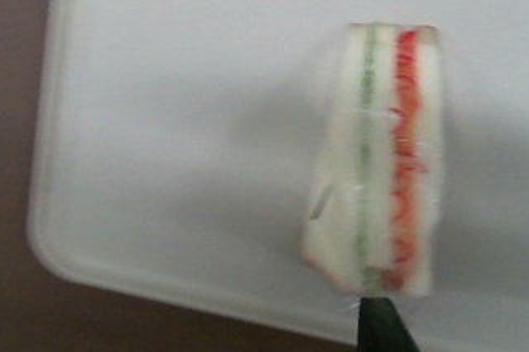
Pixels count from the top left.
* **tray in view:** Yes.
